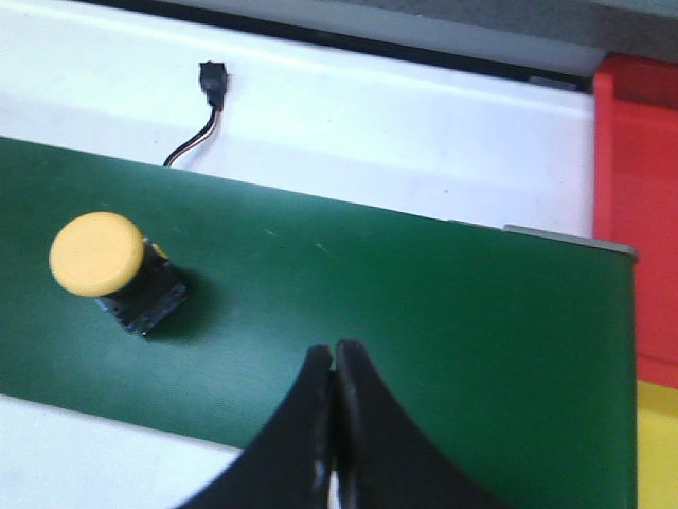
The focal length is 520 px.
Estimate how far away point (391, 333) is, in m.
0.284
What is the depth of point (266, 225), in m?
0.306
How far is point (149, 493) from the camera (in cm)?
31.7
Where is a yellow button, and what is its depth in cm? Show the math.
Pixel: (97, 249)
Endpoints: (50, 254), (142, 254)
Span in the image = 142 - 50 = 92 px
Real span ≈ 3.8 cm
Depth = focal length * real span / span in the image = 520 * 3.8 / 92 = 21.5 cm
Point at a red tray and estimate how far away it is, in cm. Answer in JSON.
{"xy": [637, 89], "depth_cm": 41.9}
